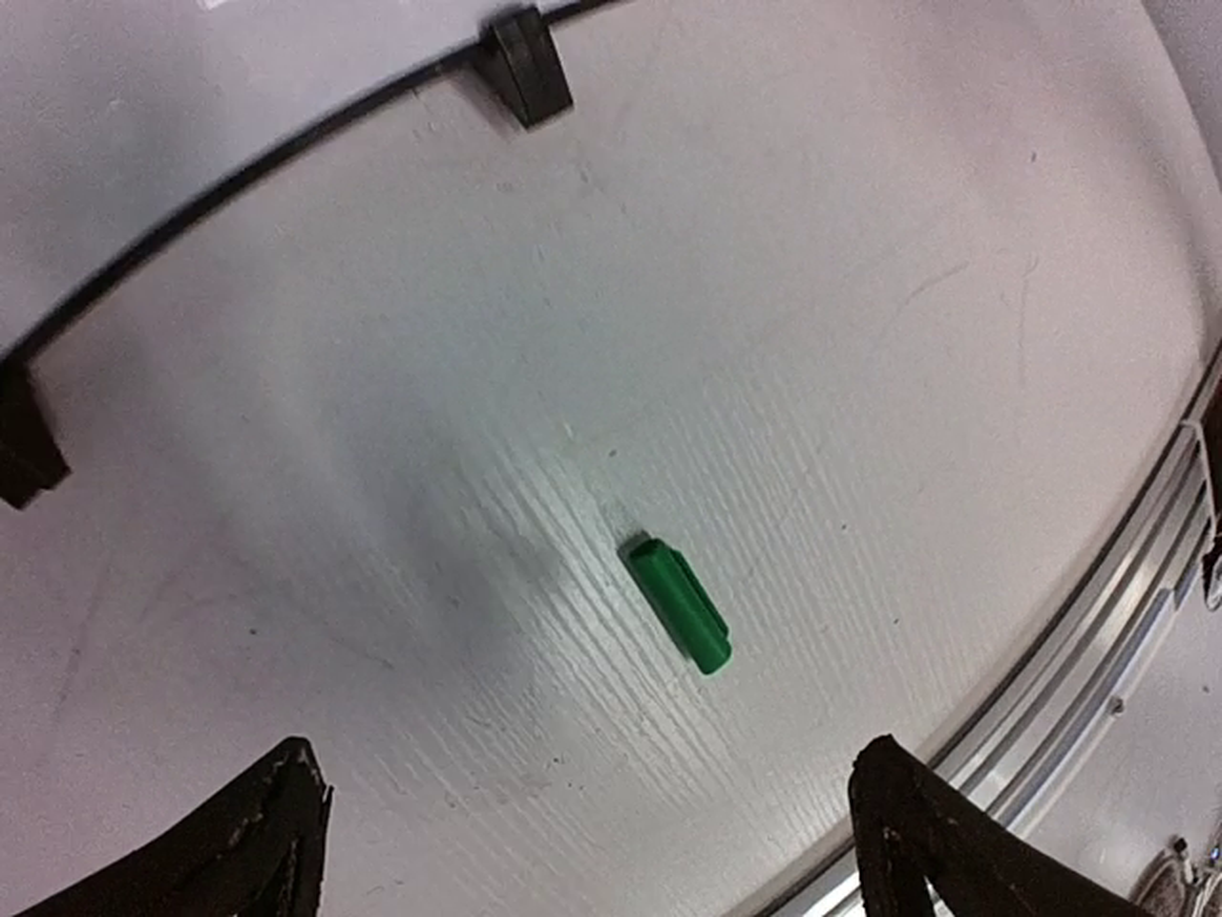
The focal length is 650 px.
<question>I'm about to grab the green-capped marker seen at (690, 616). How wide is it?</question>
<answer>About 1.4 centimeters.</answer>
